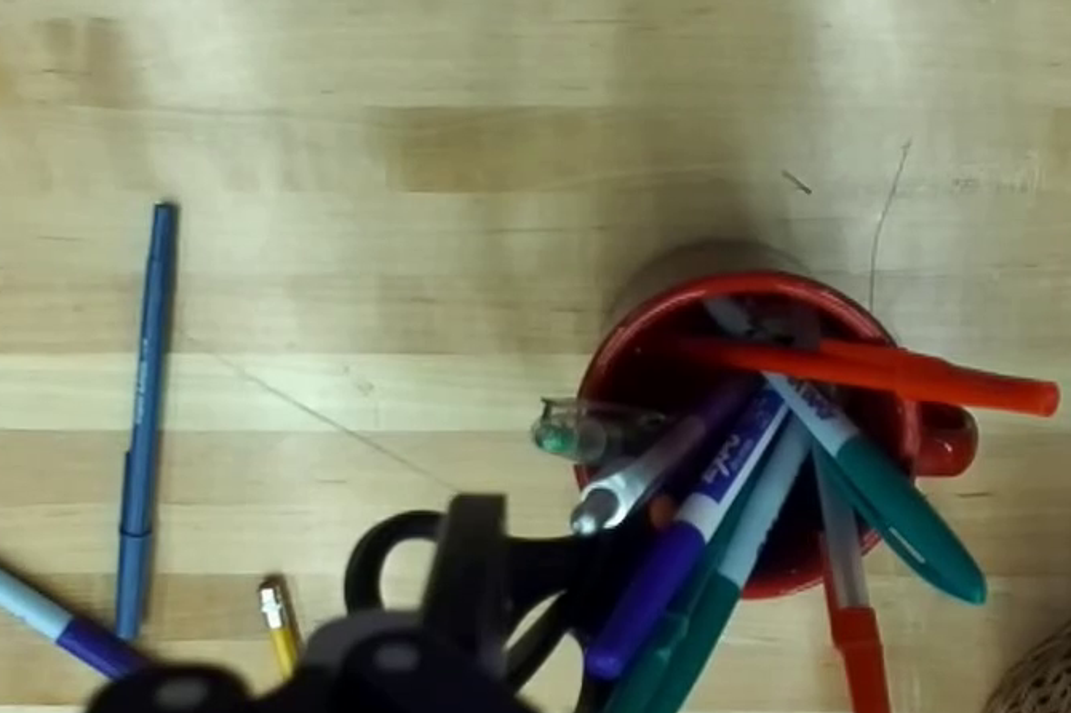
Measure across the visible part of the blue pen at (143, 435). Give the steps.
Real size ≈ 15.1 cm
Edges: (128, 638), (161, 203)
Size in the image = √((161 - 128)² + (638 - 203)²) = 436 px
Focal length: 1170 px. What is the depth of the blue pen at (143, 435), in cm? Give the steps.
Depth = focal length × real size / size in the image = 1170 × 15.1 / 436 = 40.5 cm
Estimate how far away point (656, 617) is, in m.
0.27
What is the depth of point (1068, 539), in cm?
40.0
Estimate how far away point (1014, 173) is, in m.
0.36
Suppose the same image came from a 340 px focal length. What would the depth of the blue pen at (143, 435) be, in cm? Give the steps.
Depth = focal length × real size / size in the image = 340 × 15.1 / 436 = 11.8 cm
